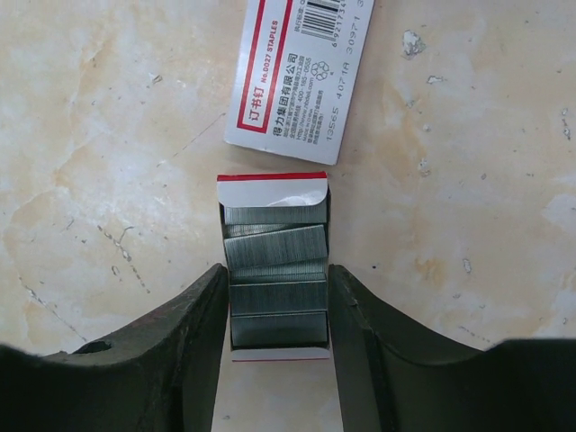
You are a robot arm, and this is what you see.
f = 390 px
<question>Give the straight-line distance between the small box at (x=304, y=35) and the tool tip.</question>
<answer>~8.3 cm</answer>
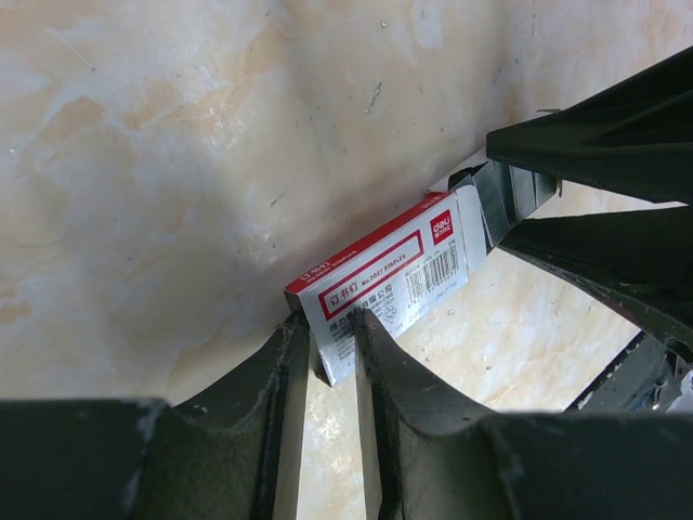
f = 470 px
<question>Give the straight-line distance between the box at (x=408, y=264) and the tool tip.</question>
<answer>~3.4 cm</answer>
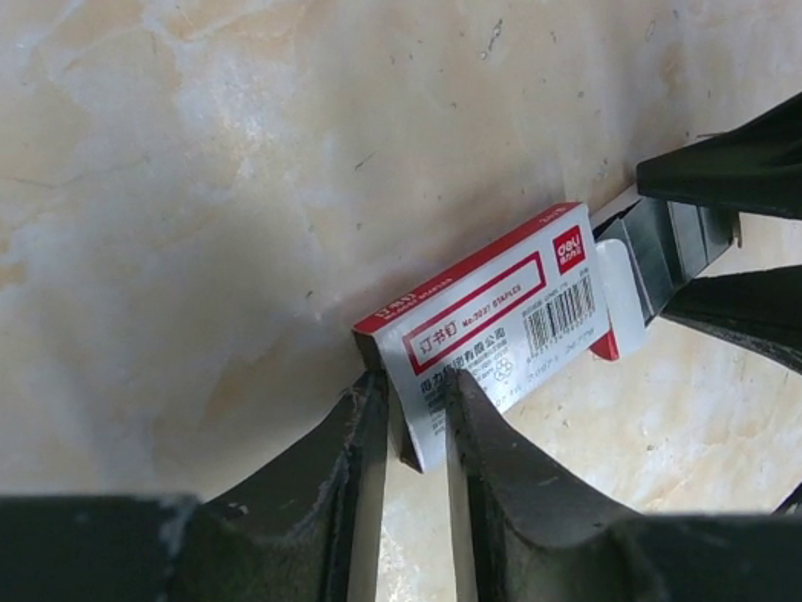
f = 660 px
<question>Give the straight-line distance between the box at (x=504, y=316) and the tool tip.</question>
<answer>~2.8 cm</answer>
